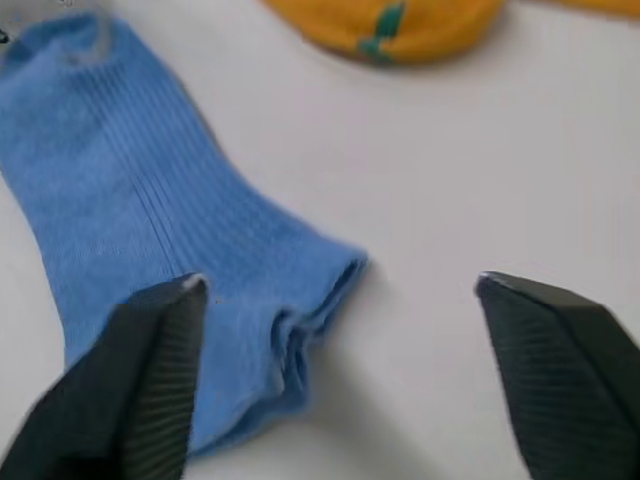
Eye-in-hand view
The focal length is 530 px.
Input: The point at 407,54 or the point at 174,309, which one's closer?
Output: point at 174,309
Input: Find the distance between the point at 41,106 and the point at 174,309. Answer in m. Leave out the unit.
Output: 0.194
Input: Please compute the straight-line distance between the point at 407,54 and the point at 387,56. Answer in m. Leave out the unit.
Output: 0.008
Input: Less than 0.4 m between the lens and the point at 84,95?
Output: yes
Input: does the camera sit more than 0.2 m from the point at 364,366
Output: no
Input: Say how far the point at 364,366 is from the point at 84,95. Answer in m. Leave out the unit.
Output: 0.170
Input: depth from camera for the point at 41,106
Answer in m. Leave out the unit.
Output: 0.229
